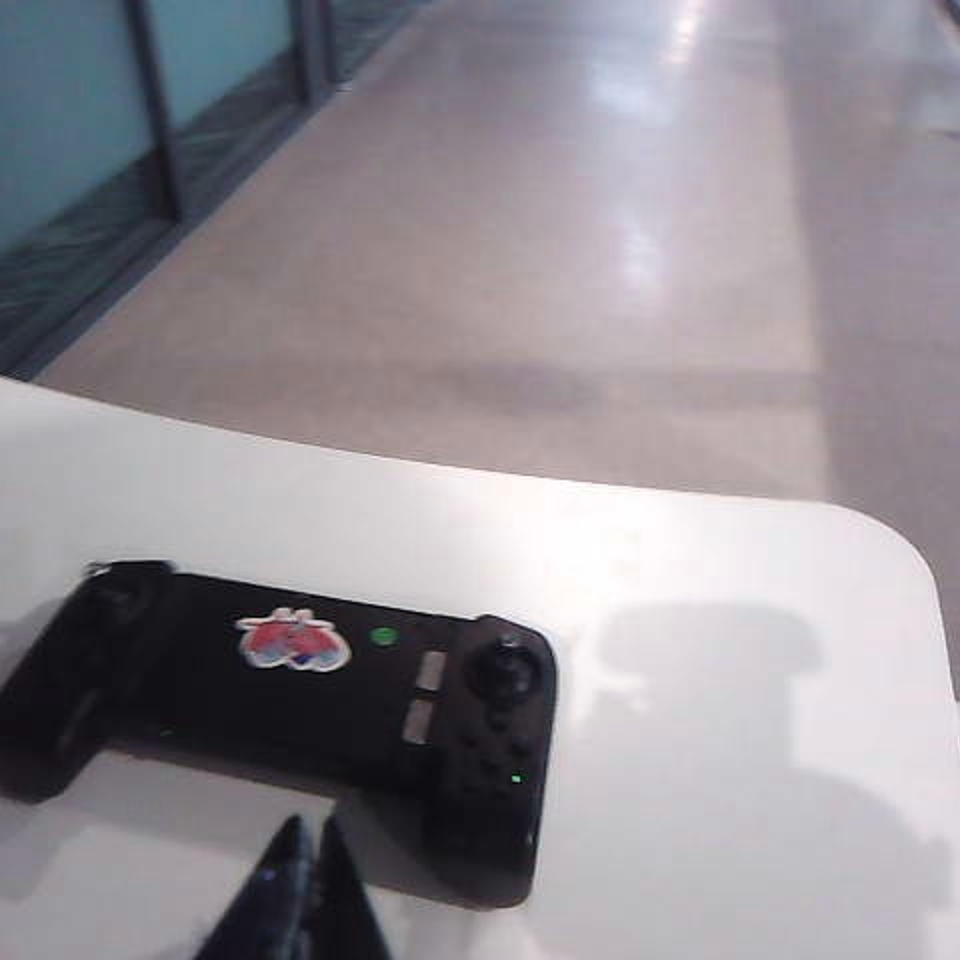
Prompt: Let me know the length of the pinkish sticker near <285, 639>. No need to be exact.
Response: 45 millimeters

